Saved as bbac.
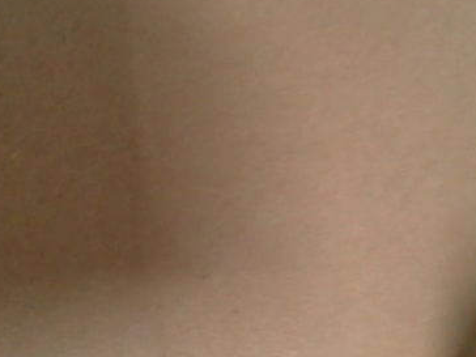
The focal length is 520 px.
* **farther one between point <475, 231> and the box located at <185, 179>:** point <475, 231>
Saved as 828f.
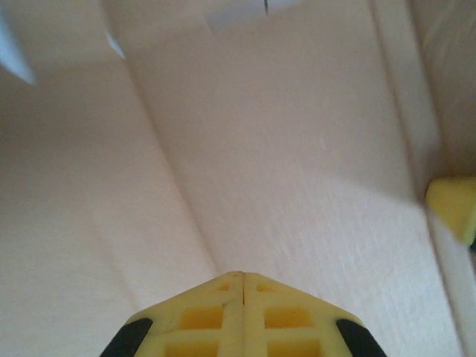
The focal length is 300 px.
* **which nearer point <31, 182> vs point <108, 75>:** point <31, 182>
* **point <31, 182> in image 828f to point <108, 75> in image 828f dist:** 7 cm
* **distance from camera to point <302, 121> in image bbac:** 15 cm
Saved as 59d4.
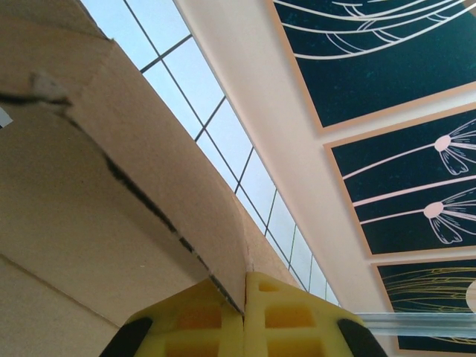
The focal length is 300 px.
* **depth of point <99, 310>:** 20 cm
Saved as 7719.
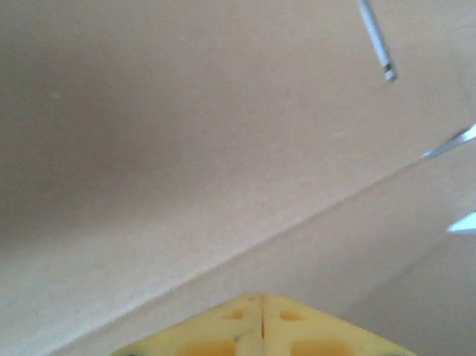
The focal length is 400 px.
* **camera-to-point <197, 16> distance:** 20 cm
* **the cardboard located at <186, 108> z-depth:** 19 cm
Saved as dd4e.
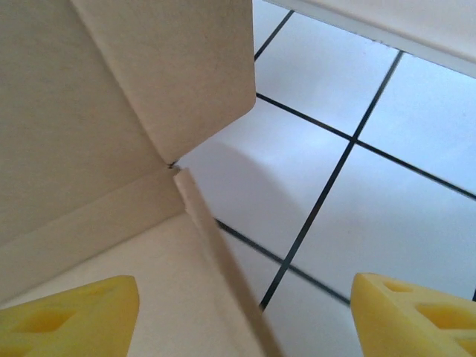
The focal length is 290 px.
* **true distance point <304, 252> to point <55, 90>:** 15 cm
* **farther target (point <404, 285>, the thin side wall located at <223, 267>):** the thin side wall located at <223, 267>
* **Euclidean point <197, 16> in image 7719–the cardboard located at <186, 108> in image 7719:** 5 cm
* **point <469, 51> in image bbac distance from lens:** 20 cm
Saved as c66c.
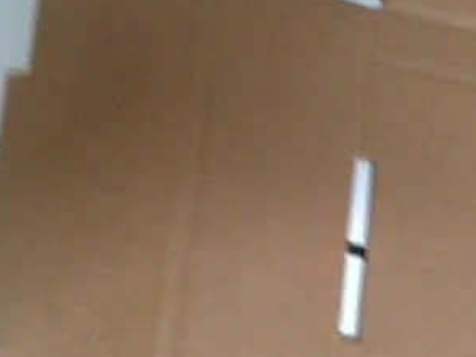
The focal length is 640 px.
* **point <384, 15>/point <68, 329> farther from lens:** point <384, 15>
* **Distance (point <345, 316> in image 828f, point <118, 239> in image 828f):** 13 cm
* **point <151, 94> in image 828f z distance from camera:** 17 cm
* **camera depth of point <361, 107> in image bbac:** 17 cm
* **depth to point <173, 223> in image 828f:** 18 cm
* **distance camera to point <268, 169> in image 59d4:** 55 cm
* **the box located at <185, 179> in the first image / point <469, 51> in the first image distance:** 13 cm
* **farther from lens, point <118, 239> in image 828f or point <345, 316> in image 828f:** point <118, 239> in image 828f
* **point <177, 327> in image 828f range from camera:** 6 cm
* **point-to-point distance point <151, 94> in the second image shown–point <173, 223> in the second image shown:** 8 cm
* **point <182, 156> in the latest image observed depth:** 20 cm
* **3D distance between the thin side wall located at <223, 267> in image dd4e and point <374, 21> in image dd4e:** 24 cm
